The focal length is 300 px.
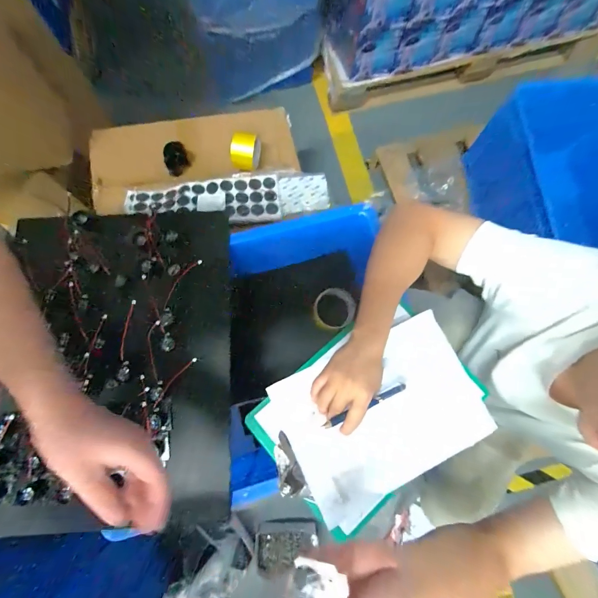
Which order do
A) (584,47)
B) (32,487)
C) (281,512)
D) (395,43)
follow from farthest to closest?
(584,47) → (395,43) → (281,512) → (32,487)

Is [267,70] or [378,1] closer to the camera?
[378,1]

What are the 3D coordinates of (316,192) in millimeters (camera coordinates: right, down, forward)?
(47, -279, 815)

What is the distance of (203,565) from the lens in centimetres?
77.3

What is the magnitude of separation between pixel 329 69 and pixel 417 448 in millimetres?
1346

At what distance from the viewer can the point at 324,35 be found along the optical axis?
1.13 metres

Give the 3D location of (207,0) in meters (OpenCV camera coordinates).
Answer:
(-0.302, -0.985, 1.026)

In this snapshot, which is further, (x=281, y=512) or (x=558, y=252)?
(x=281, y=512)

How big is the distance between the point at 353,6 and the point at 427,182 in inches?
24.32

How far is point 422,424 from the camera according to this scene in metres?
0.48

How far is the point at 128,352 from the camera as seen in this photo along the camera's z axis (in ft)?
1.56

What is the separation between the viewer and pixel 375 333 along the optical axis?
0.46 metres

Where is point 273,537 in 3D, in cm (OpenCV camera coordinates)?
(-7.9, 72.9, 91.1)

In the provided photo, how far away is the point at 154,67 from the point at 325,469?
1.55 meters

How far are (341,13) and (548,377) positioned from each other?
124.5 cm

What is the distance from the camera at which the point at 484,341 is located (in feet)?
1.99

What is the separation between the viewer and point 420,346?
0.51m

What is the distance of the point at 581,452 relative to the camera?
1.496ft

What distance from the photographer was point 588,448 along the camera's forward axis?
0.45m

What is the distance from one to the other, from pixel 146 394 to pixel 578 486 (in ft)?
2.08

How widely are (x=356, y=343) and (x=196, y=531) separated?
2.616 ft

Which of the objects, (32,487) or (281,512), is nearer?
(32,487)

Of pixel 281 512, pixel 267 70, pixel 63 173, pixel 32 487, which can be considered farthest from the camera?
pixel 267 70
